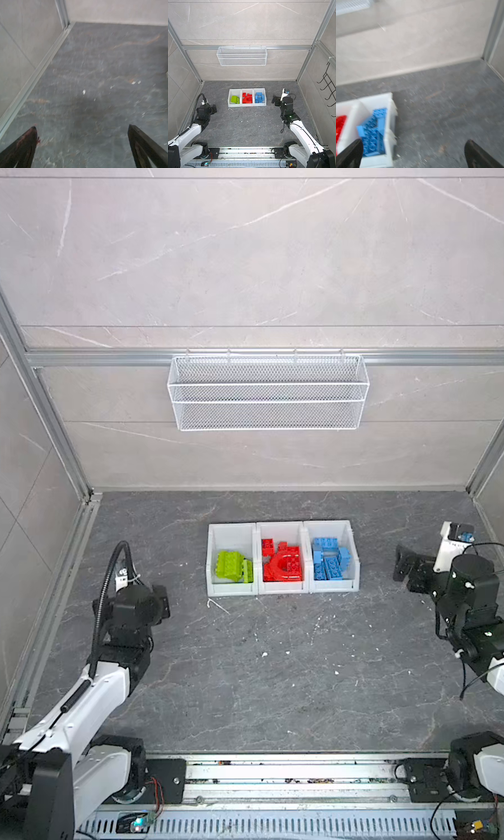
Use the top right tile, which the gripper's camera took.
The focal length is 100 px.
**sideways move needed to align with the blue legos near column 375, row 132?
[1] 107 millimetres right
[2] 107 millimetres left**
2

